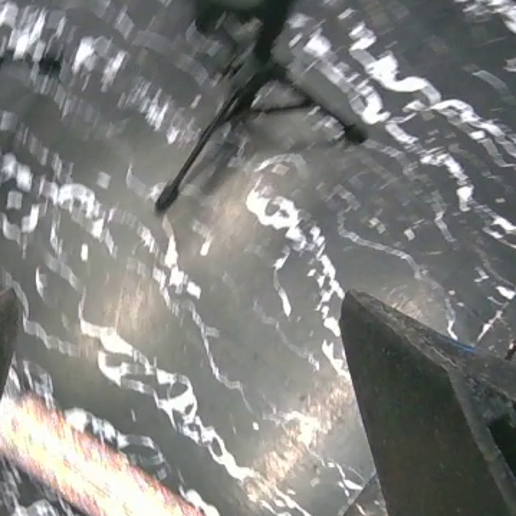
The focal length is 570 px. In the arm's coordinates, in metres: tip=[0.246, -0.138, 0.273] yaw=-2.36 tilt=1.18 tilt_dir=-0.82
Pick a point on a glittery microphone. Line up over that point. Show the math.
Glittery microphone: pixel (91, 475)
Where the gripper would land: (147, 372)
Gap right in the image ~ -0.037 m
Gap up in the image ~ -0.068 m
Image right, in the arm's axes = (cos(yaw), sin(yaw)) = (cos(-2.36), sin(-2.36)) = (-0.710, -0.704)
Image up, in the arm's axes = (-sin(yaw), cos(yaw)) = (0.704, -0.710)
Move = gap right * image right + gap up * image up = -0.037 * (-0.710, -0.704) + (-0.068) * (0.704, -0.710) = (-0.022, 0.074) m
Goal = tip + move = (0.246, -0.138) + (-0.022, 0.074) = (0.224, -0.064) m
Length of the move = sqrt((-0.022)**2 + 0.074**2) = 0.077 m
Lined up before moving (within 0.02 m)? 0.077 >= 0.02, so no
